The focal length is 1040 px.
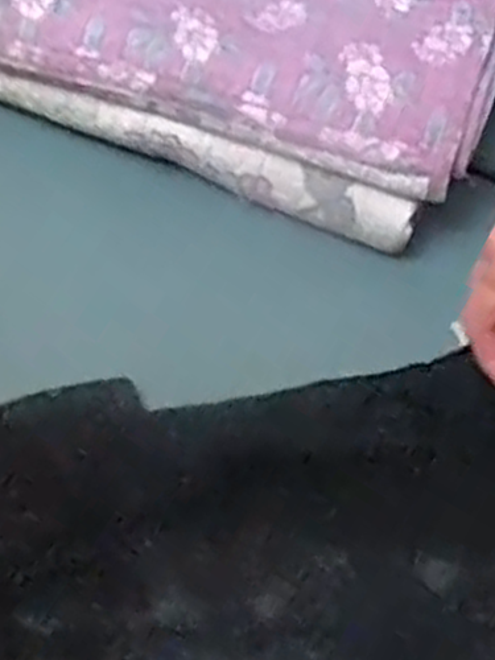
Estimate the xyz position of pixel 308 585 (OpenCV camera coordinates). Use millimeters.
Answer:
(29, 121, 511)

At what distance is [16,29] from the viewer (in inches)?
22.54

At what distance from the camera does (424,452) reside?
0.539 meters

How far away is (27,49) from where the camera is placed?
1.888 ft

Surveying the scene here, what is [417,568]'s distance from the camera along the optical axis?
1.694 ft

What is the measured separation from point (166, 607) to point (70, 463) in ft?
0.282

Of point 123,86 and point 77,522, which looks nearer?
point 77,522

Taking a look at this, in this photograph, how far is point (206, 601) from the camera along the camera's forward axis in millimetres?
505

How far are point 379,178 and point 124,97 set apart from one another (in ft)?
0.494

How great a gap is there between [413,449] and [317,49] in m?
0.220

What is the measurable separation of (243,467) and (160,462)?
0.042 m

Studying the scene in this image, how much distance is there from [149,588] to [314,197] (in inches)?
9.03

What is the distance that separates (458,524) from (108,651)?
17.8 cm

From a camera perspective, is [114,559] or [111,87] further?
[111,87]

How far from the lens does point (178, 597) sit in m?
0.505

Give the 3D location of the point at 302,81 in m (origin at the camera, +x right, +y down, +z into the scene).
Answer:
(0.030, -0.134, 0.554)

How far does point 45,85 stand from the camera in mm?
596

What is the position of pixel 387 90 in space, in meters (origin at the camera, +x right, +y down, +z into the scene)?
(0.075, -0.128, 0.549)

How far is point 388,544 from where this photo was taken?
1.709 ft

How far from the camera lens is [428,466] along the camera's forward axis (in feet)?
1.760
